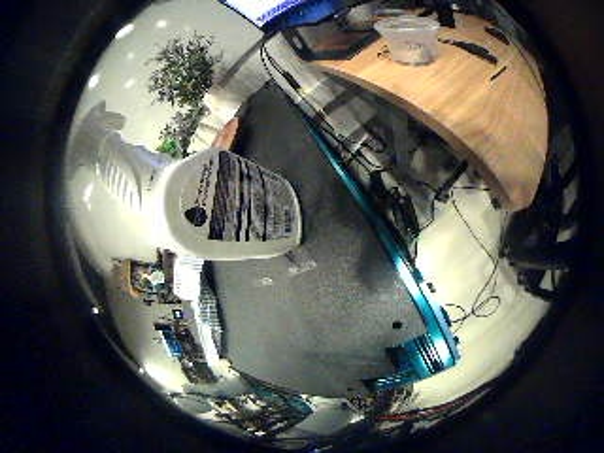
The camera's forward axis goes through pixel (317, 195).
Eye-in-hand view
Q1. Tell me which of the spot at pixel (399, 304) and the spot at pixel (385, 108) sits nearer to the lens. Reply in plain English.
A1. It's the spot at pixel (399, 304).

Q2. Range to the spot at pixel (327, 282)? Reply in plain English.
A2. Maybe 13.6 centimetres.

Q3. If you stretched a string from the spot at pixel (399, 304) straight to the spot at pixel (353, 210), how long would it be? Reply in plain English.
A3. 10.4 centimetres or so.

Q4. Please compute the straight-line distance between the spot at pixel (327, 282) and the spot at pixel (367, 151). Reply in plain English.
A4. Estimated: 105.2 centimetres.

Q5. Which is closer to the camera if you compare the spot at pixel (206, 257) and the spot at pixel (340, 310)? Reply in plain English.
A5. The spot at pixel (206, 257) is closer to the camera.

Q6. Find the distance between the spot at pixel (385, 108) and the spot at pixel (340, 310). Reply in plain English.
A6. Around 48.0 centimetres.

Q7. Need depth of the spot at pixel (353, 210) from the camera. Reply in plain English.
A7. 14.6 centimetres.

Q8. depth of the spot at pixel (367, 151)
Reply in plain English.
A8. That's 104.2 centimetres.

